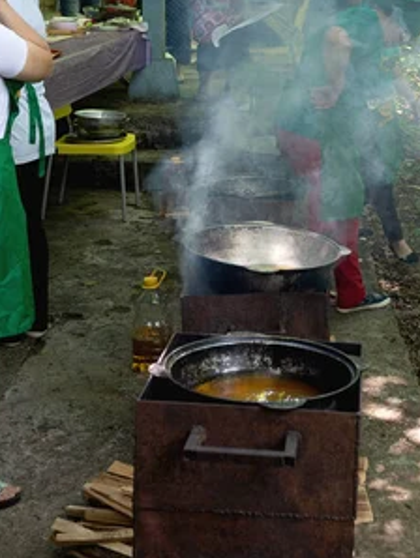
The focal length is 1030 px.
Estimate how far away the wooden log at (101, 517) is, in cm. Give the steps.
Edges: (64, 514), (132, 519)
Real span ≈ 24.2 cm
Apparent span = √((132 − 64)² + (519 − 514)²) = 68 px
Distance = focal length × real span / apparent span = 1030 × 24.2 / 68 = 366.6 cm
